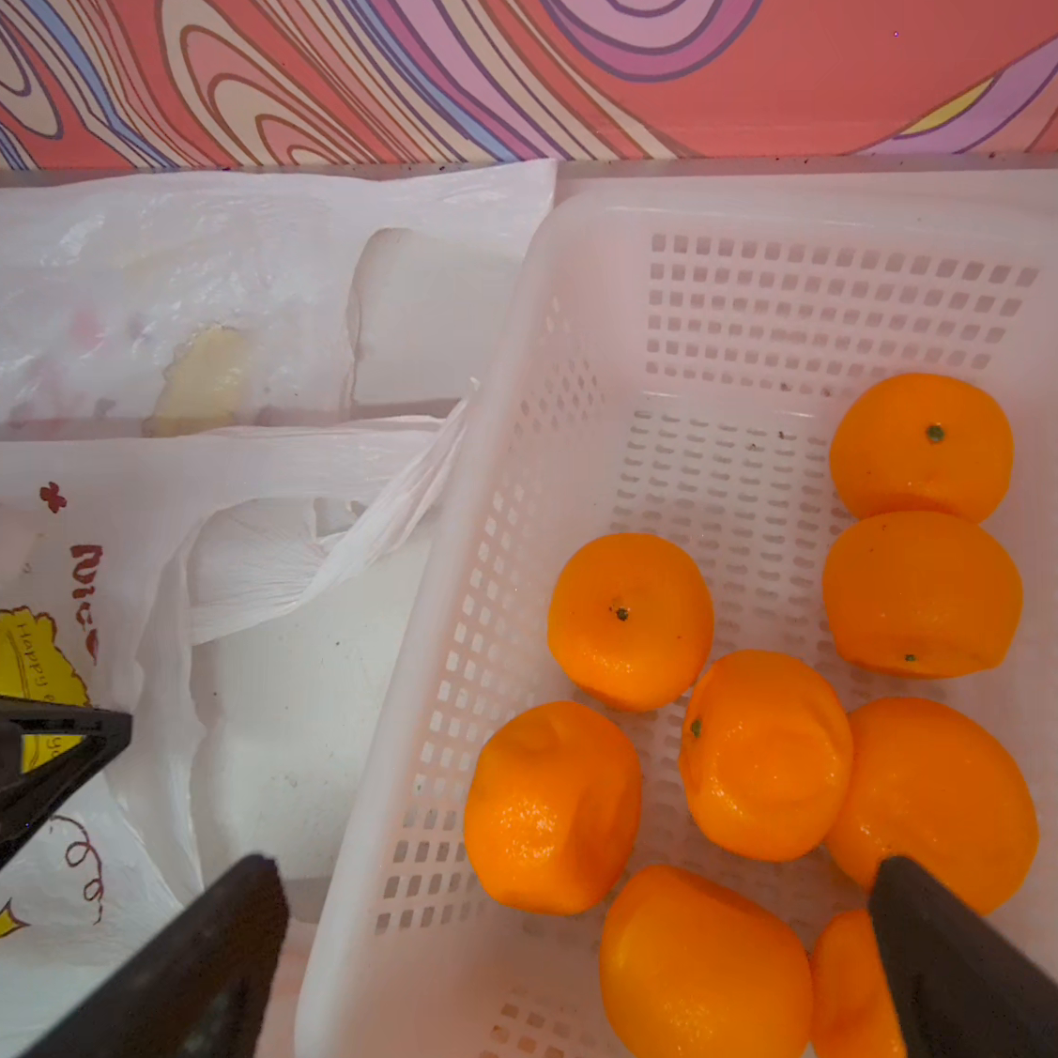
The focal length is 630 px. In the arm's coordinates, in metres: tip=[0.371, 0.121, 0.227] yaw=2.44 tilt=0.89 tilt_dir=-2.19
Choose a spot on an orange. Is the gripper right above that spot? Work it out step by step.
Orange: at (700, 961)
Where the gripper would land: (621, 860)
Gap right in the image: about 0.026 m
Gap up in the image: about -0.026 m
Image right, in the arm's axes = (cos(yaw), sin(yaw)) = (cos(2.44), sin(2.44)) = (-0.764, 0.645)
Image up, in the arm's axes = (-sin(yaw), cos(yaw)) = (-0.645, -0.764)
Move = gap right * image right + gap up * image up = 0.026 * (-0.764, 0.645) + (-0.026) * (-0.645, -0.764) = (-0.003, 0.037) m
Target = tip + move = (0.371, 0.121) + (-0.003, 0.037) = (0.368, 0.158) m
Length of the move = sqrt((-0.003)^2 + 0.037^2) = 0.037 m
Lined up (within 0.02 m)? 0.037 >= 0.02, so no
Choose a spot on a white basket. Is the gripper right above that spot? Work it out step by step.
White basket: at (707, 319)
Where the gripper would land: (621, 860)
Gap right in the image: about 0.050 m
Gap up in the image: about 0.237 m
Image right, in the arm's axes = (cos(yaw), sin(yaw)) = (cos(2.44), sin(2.44)) = (-0.764, 0.645)
Image up, in the arm's axes = (-sin(yaw), cos(yaw)) = (-0.645, -0.764)
Move = gap right * image right + gap up * image up = 0.050 * (-0.764, 0.645) + 0.237 * (-0.645, -0.764) = (-0.191, -0.149) m
Target = tip + move = (0.371, 0.121) + (-0.191, -0.149) = (0.180, -0.028) m
Length of the move = sqrt((-0.191)^2 + (-0.149)^2) = 0.242 m
Lined up (within 0.02 m)? 0.242 >= 0.02, so no
